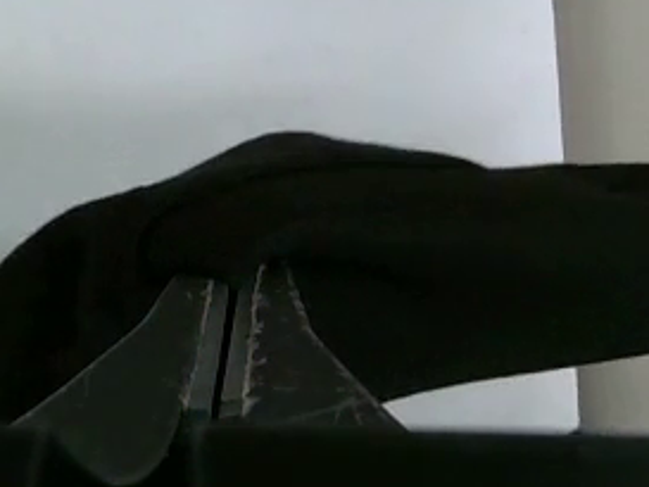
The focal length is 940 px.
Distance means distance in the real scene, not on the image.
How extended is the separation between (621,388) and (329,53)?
0.473 metres

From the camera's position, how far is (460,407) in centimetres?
76.4

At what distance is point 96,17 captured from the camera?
0.482 m

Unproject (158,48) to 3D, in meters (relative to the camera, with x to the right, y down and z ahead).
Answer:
(-0.093, -0.110, 0.514)

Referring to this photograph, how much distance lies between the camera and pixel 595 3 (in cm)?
79.6

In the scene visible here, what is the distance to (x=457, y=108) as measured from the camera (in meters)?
0.721

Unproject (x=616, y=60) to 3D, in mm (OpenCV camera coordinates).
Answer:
(249, -157, 798)

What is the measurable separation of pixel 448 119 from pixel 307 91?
152mm

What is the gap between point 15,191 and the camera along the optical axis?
462 millimetres

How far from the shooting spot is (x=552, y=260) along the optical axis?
237mm

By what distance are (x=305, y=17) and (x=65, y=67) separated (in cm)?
18.0

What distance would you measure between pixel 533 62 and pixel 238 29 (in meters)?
0.330

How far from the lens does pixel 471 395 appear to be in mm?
773

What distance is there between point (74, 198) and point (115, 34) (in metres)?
0.091

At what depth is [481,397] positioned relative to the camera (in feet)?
2.569

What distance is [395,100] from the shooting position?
0.667m

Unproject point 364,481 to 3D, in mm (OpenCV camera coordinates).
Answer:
(1, 8, 34)
